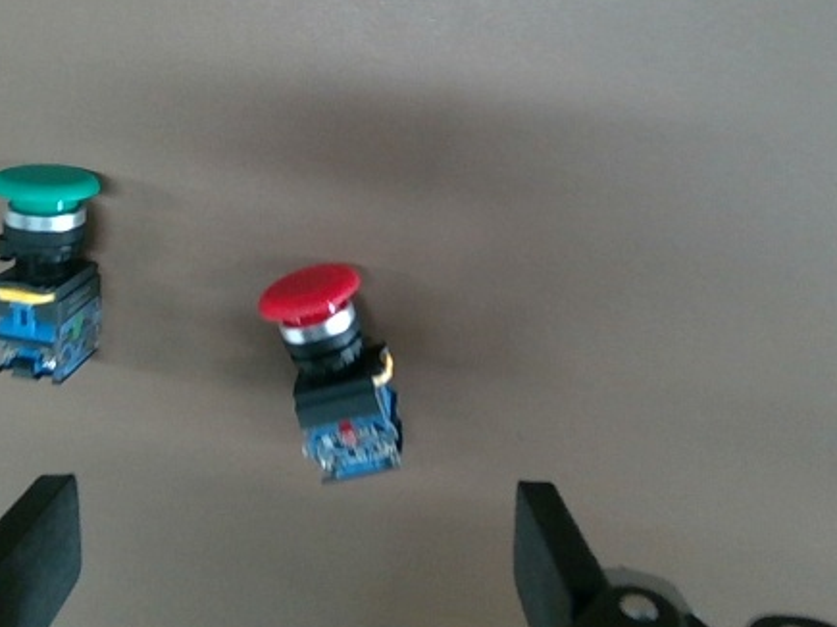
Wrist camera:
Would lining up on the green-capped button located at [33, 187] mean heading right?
No

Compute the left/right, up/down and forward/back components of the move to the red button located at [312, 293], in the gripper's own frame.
Left 0.3 centimetres, then up 2.4 centimetres, then forward 10.8 centimetres

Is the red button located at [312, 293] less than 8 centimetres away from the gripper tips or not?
No

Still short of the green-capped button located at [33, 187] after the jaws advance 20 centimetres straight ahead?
No

